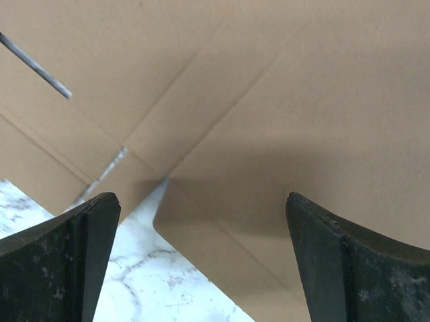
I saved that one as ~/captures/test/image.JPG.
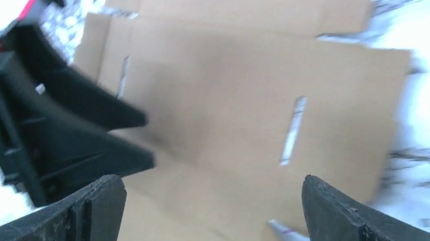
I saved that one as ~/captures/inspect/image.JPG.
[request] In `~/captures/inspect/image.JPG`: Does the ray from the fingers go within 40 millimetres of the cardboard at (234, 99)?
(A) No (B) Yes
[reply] (A)
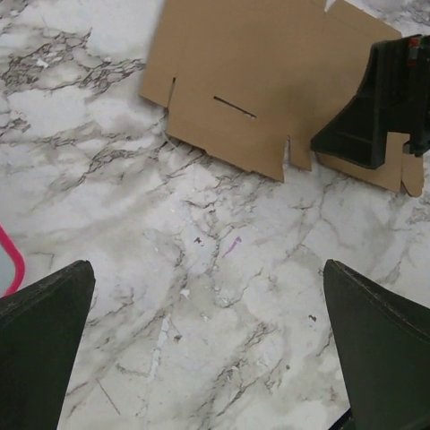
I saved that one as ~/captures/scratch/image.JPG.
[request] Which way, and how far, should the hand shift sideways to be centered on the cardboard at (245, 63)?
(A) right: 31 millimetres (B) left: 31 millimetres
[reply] (A)
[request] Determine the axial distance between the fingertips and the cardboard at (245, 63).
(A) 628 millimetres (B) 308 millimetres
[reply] (B)
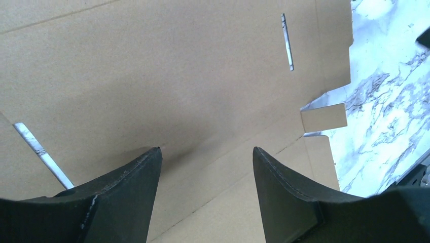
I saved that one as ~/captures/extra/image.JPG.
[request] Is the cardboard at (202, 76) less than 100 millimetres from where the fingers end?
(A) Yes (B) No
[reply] (A)
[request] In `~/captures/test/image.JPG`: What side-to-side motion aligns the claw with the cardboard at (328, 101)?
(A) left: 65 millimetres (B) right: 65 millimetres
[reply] (B)
